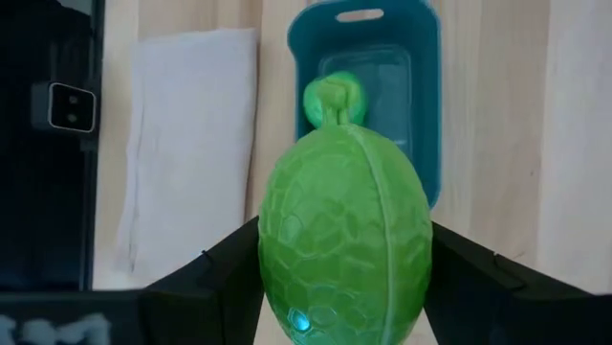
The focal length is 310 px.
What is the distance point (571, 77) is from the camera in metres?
0.223

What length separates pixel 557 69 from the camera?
22.5cm

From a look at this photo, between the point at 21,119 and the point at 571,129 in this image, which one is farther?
the point at 21,119

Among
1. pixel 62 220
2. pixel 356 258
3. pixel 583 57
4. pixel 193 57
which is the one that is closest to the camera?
pixel 356 258

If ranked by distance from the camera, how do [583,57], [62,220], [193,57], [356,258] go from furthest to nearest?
1. [62,220]
2. [193,57]
3. [583,57]
4. [356,258]

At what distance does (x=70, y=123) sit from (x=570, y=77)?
428 mm

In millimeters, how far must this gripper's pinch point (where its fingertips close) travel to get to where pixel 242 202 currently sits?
187

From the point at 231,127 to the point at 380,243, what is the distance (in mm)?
232

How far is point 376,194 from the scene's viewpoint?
70 millimetres

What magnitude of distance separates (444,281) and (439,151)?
0.141m

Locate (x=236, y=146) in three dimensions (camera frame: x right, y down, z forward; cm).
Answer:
(-6.3, -2.5, 27.8)

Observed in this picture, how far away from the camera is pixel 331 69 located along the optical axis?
26.1cm

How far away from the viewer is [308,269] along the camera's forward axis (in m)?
0.071

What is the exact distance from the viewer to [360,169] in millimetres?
72

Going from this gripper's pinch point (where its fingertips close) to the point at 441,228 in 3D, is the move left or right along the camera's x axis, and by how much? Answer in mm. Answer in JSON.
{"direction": "right", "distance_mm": 29}

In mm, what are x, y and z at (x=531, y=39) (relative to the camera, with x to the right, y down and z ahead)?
(168, -100, 229)

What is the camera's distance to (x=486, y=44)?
236 millimetres

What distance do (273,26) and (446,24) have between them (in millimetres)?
146

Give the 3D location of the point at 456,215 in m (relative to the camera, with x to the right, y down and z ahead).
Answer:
(0.117, 0.032, 0.241)

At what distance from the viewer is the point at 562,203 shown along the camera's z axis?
22.4 cm

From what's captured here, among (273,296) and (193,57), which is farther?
(193,57)

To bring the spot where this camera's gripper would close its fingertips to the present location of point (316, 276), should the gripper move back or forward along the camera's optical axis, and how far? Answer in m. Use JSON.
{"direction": "back", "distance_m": 0.039}

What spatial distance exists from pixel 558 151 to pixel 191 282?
268 mm

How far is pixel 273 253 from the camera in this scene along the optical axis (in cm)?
7.7

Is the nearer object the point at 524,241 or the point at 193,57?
the point at 524,241

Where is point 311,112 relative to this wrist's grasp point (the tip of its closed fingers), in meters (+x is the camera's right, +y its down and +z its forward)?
(-0.007, -0.063, 0.119)

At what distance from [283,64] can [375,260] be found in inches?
9.45
